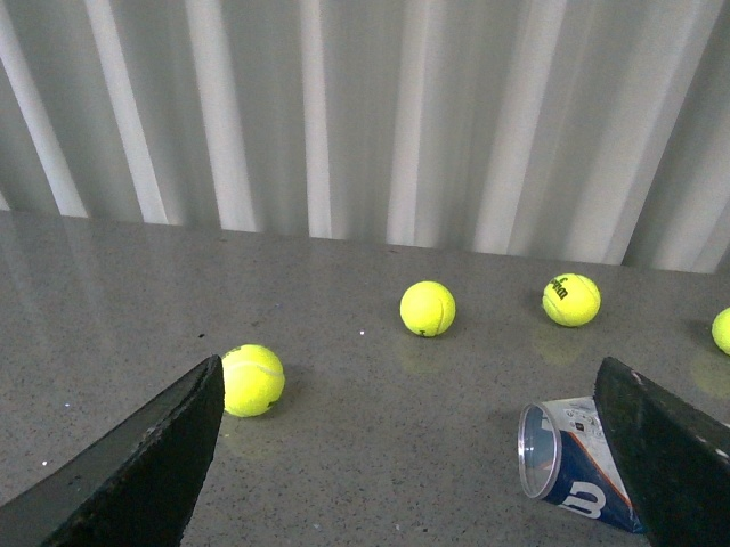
- viewer distance to the surface at (299, 132): 688 mm
- the surface at (674, 252) depth estimate: 722 mm
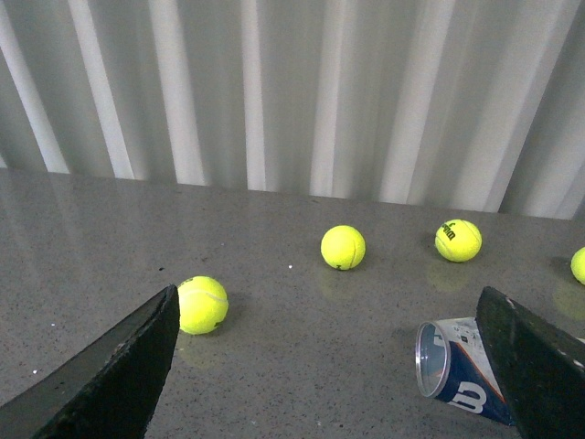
- viewer distance to the surface at (524, 30): 570 mm
- the surface at (413, 70) depth estimate: 619 mm
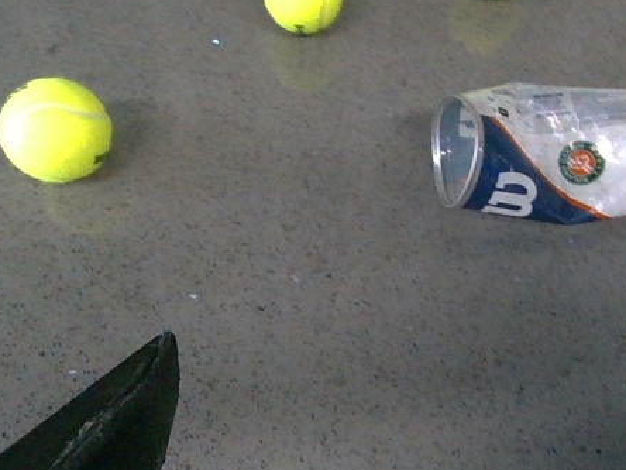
- viewer distance to the surface at (512, 35): 494 mm
- the surface at (594, 318) depth estimate: 332 mm
